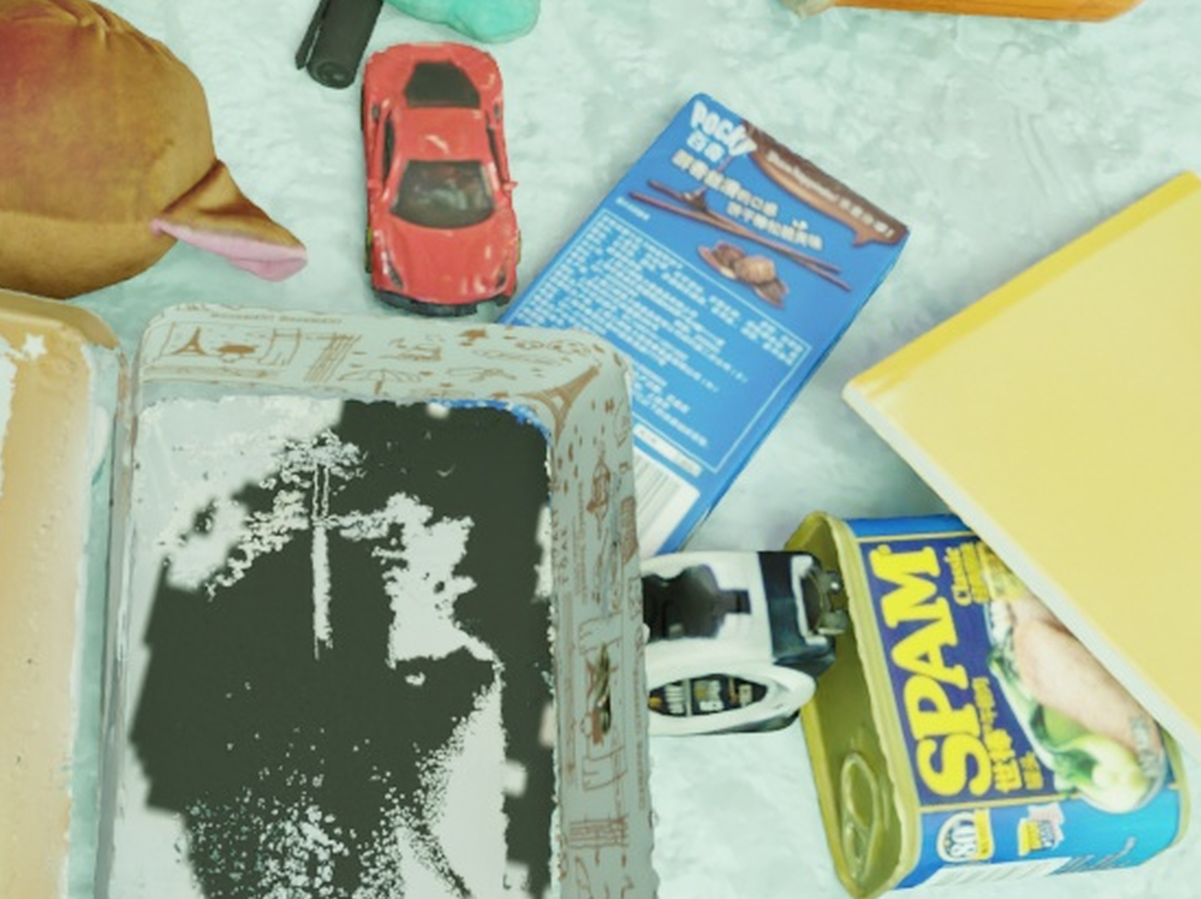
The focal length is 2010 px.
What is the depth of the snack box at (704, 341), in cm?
62.2
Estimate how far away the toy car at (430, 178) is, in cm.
64.0
